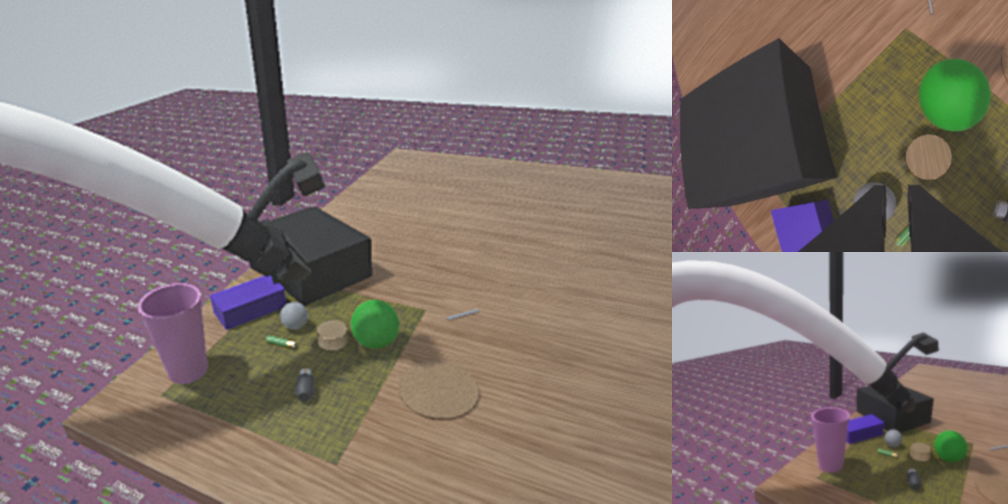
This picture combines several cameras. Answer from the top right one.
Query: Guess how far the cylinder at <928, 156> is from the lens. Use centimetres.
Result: roughly 20.4 cm
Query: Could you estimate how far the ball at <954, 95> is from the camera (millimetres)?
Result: roughly 164 mm
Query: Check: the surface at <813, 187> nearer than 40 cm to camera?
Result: yes
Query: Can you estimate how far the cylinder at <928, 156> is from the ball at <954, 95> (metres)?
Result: roughly 0.066 m
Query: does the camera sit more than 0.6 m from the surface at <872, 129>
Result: no
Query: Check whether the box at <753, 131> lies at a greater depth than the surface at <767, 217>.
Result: no
